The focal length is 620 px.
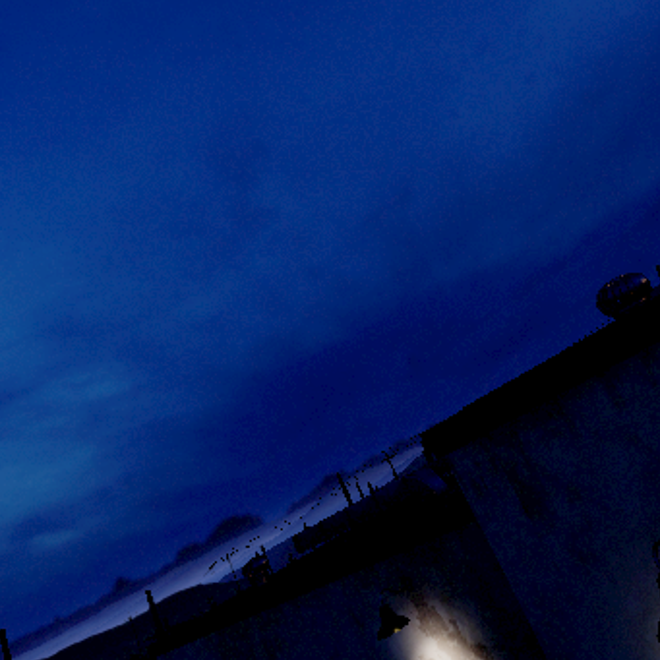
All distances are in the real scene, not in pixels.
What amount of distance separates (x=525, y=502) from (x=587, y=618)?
914mm

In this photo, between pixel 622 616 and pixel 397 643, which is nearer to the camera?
pixel 622 616

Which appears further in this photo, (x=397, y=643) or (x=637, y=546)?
(x=397, y=643)

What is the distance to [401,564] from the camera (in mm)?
8498

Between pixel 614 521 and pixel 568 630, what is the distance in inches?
41.3

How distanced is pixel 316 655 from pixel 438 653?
2.56 meters

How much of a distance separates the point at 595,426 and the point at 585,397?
0.22 meters

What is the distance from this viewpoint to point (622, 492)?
4.44 metres

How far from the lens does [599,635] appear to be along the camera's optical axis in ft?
15.7

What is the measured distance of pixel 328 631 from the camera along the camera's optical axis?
32.3 ft

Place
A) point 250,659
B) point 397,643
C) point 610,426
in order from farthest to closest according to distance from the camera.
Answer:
point 250,659
point 397,643
point 610,426

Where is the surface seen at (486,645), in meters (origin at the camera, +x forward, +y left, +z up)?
(7.67, -1.92, -3.65)

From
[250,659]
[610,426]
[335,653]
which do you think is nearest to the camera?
[610,426]

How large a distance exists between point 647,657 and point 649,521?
1002mm

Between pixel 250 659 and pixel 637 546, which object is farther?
pixel 250 659

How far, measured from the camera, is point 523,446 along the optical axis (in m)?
4.98

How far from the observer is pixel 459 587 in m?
7.83

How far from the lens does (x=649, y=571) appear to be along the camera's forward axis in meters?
4.40

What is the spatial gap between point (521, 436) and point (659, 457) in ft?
3.49

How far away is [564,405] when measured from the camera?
15.2 feet

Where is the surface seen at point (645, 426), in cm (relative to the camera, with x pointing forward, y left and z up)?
(422, -223, -66)

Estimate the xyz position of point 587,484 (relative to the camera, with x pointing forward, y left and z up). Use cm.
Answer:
(463, -196, -113)

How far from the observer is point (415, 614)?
27.8ft
